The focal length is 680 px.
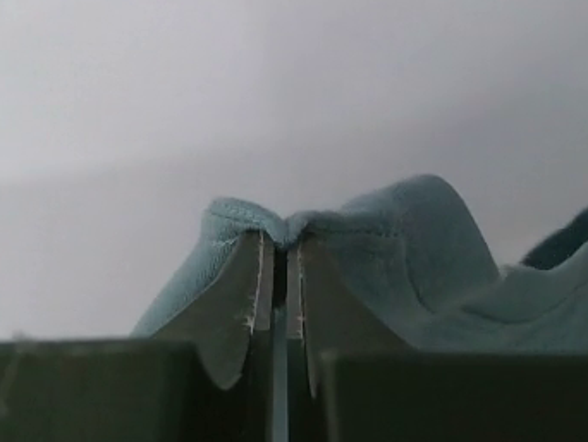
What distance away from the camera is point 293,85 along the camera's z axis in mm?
544

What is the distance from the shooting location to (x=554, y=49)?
510mm

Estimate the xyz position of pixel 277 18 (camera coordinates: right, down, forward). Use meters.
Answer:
(-0.012, -0.153, 0.497)

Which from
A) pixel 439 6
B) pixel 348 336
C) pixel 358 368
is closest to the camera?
pixel 358 368

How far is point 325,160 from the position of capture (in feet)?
1.98

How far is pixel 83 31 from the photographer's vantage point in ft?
1.67

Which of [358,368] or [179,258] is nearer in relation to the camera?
[358,368]

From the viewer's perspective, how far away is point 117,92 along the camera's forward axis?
55.2 centimetres

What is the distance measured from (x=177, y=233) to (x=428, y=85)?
0.971ft

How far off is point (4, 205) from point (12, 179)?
0.04 meters

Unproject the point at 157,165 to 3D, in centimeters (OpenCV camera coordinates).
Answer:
(-12.5, -5.1, 61.5)

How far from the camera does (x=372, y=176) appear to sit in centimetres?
61.7

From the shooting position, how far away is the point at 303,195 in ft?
2.10

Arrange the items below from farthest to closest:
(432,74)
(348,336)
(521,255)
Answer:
(521,255)
(432,74)
(348,336)

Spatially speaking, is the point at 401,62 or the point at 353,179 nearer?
the point at 401,62

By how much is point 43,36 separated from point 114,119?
0.09 m

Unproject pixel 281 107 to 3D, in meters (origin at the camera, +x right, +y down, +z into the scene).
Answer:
(-0.011, -0.096, 0.562)

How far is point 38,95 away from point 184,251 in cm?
22.7

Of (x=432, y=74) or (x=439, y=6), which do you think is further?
(x=432, y=74)

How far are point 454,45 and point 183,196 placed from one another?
289mm

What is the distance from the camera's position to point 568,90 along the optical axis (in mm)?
539

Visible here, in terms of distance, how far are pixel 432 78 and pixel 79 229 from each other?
0.38m

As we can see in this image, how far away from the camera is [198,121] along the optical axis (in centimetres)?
57.5
